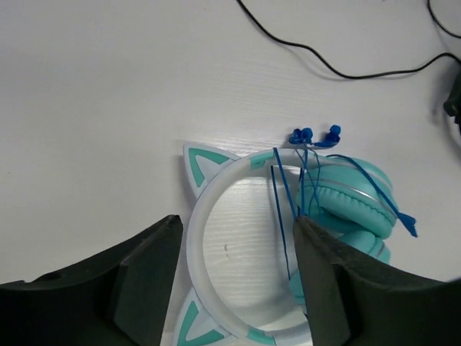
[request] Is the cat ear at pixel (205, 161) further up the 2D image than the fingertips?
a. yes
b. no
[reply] a
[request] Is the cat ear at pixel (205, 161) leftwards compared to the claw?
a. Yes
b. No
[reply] a
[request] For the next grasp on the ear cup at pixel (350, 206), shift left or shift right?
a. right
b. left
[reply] a
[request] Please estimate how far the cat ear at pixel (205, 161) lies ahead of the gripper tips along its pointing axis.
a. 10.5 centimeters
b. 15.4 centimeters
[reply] a
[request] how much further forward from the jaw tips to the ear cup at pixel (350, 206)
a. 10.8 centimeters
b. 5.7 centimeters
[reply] b
